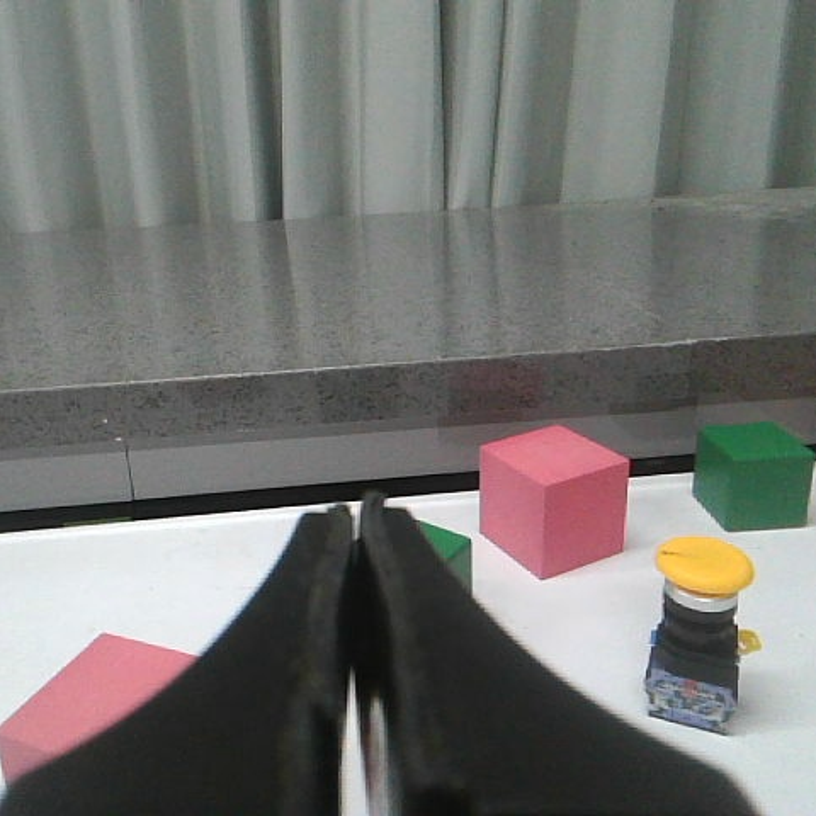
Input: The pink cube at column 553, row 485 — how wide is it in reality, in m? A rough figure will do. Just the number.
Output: 0.08
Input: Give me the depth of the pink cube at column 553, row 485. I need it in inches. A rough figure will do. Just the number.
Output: 18
